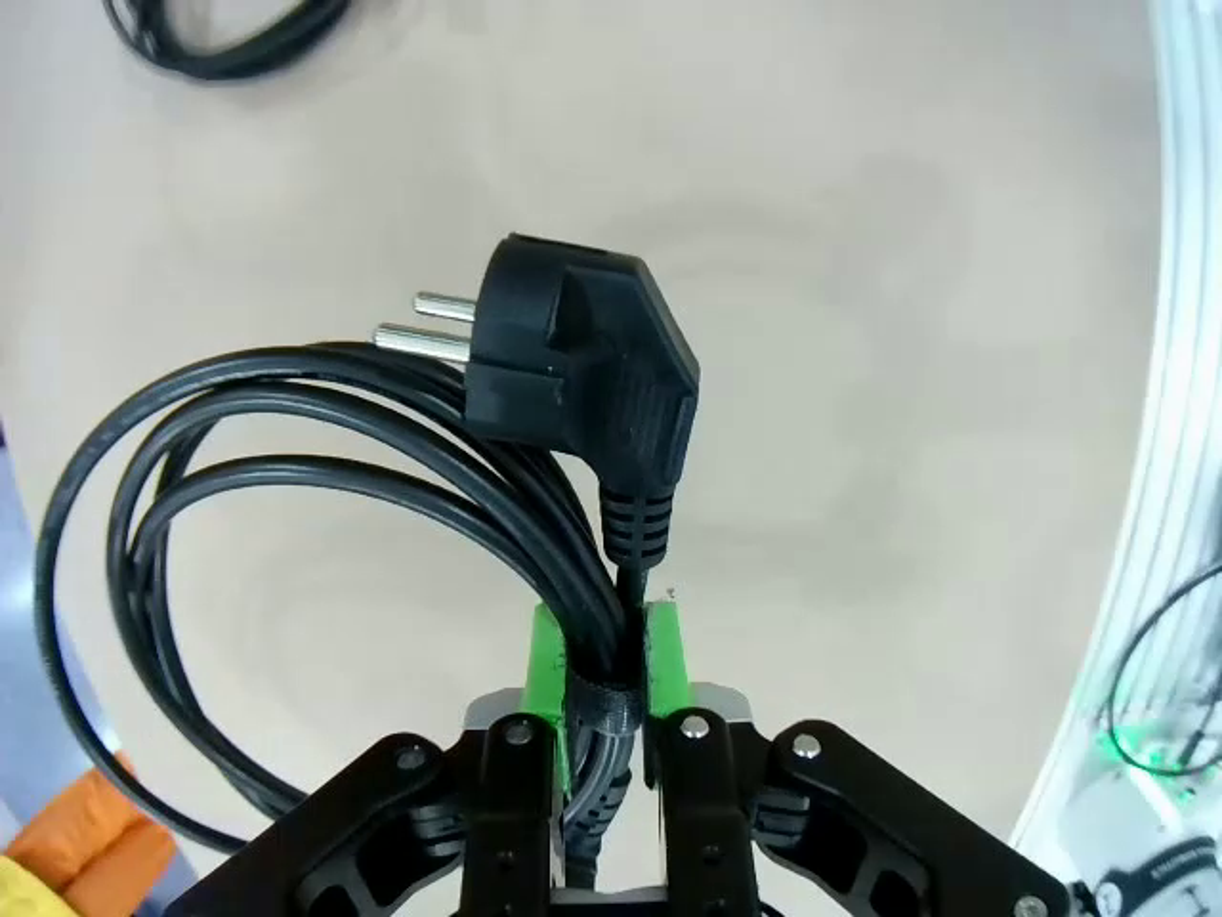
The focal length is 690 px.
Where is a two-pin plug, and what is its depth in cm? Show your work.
Pixel: (571, 356)
Endpoints: (520, 442), (659, 291)
Size in pixels = sqrt((659 - 520)^2 + (442 - 291)^2) = 205 px
Actual size: about 3.4 cm
Distance = focal length * actual size / size in pixels = 690 * 3.4 / 205 = 11.4 cm
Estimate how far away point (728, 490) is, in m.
0.27
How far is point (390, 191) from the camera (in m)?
0.24
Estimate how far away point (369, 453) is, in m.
0.27
